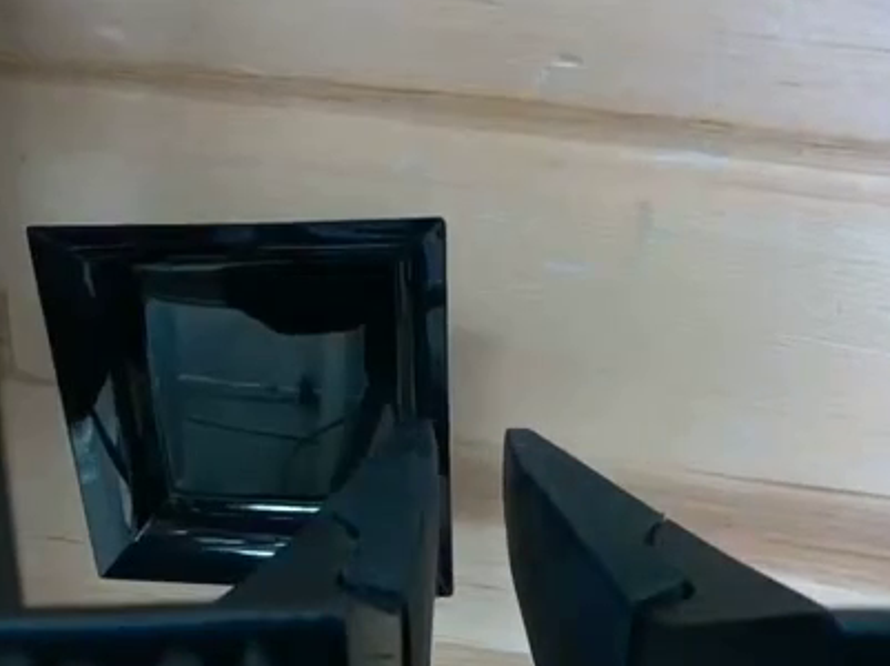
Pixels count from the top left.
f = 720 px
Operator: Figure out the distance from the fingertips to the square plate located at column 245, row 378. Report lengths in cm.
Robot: about 3.9 centimetres
